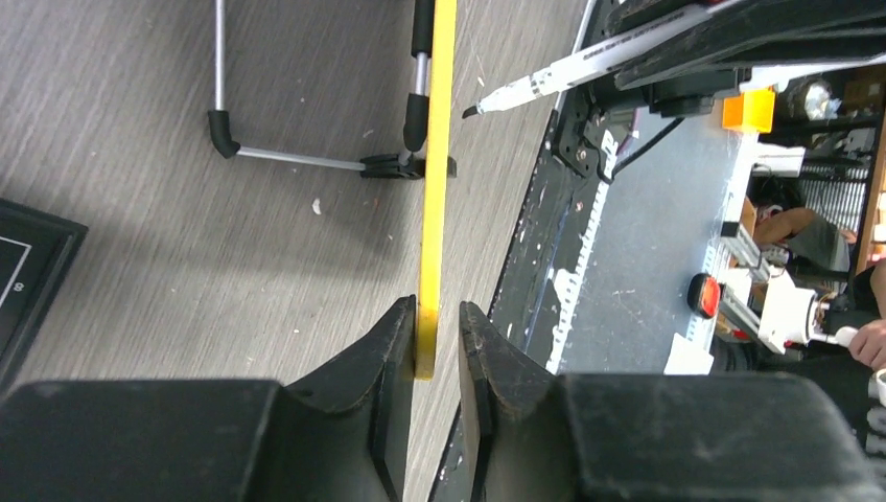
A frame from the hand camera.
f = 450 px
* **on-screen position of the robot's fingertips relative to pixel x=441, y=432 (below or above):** above
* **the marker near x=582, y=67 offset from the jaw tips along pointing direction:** 5.7 cm
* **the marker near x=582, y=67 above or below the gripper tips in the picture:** above
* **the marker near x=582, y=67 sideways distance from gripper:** 4.7 cm to the right
